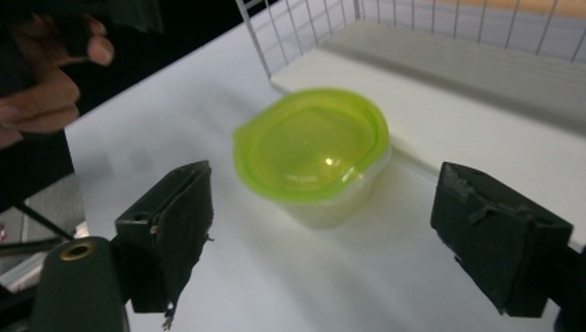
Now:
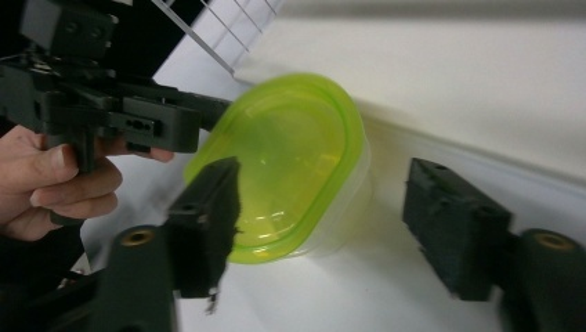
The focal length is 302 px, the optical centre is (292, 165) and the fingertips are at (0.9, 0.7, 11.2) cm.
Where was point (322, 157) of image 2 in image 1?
[349, 152]
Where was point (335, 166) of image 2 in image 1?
[356, 161]
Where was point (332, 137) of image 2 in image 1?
[362, 141]
